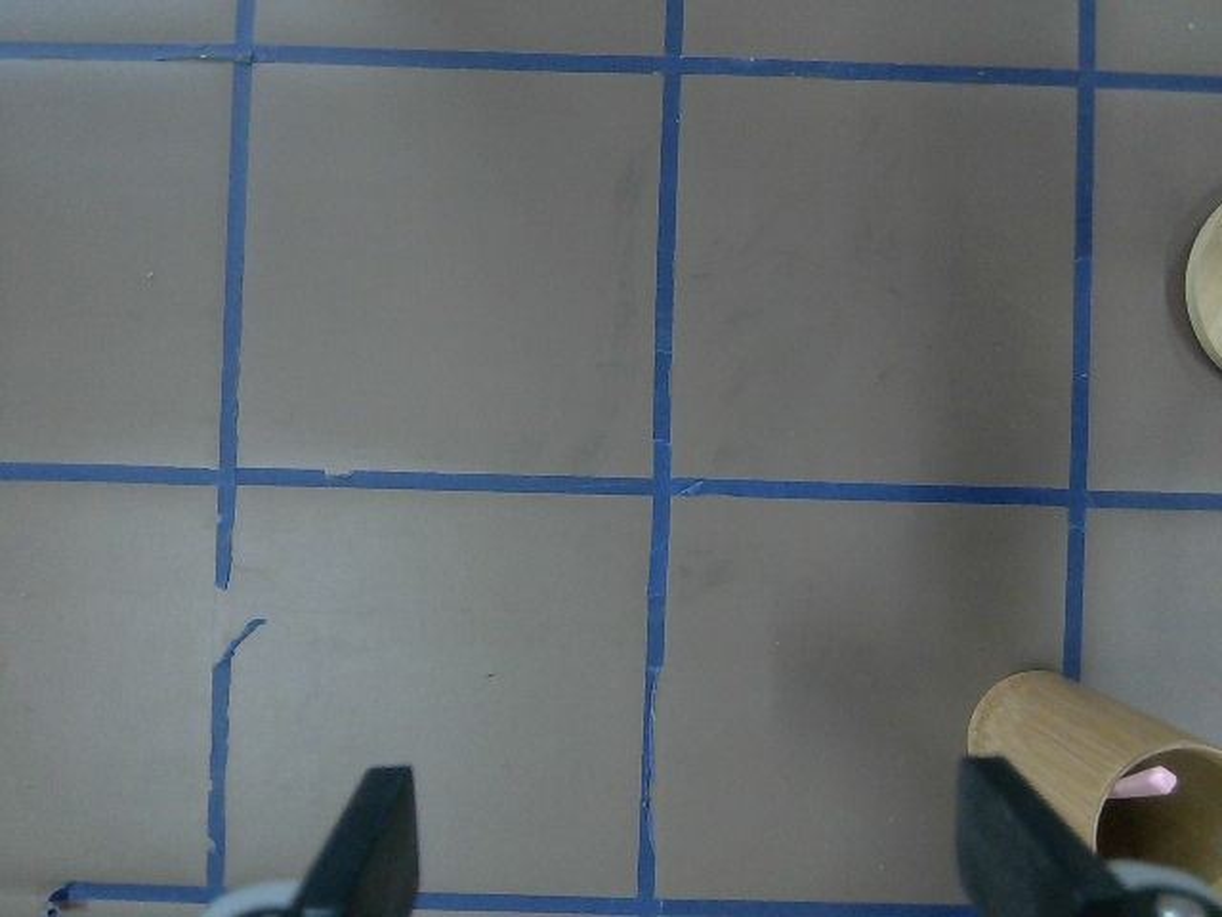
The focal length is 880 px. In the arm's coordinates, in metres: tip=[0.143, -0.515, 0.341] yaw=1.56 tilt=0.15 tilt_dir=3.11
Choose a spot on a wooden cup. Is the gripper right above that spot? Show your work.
Wooden cup: at (1072, 740)
Spot straight below the gripper: (638, 593)
Gap right in the image ≈ 0.201 m
Gap up in the image ≈ -0.065 m
Image right, in the arm's axes = (cos(yaw), sin(yaw)) = (cos(1.56), sin(1.56)) = (0.011, 1.000)
Image up, in the arm's axes = (-sin(yaw), cos(yaw)) = (-1.000, 0.011)
Move = gap right × image right + gap up × image up = 0.201 × (0.011, 1.000) + (-0.065) × (-1.000, 0.011) = (0.067, 0.200) m
Target = tip + move = (0.143, -0.515) + (0.067, 0.200) = (0.210, -0.315) m
Length of the move = √(0.067² + 0.200²) = 0.211 m
Lined up (within 0.02 m)? 0.211 ≥ 0.02, so no
